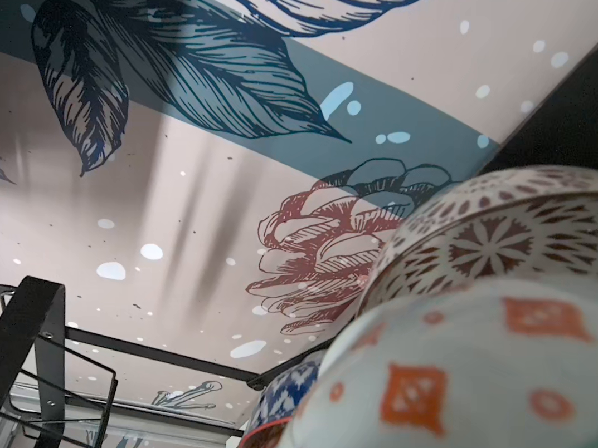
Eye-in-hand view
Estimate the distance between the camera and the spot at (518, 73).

10.4 in.

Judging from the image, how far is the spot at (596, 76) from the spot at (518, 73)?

Looks like 5.3 in.

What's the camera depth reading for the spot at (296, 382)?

Estimated at 7.6 in.

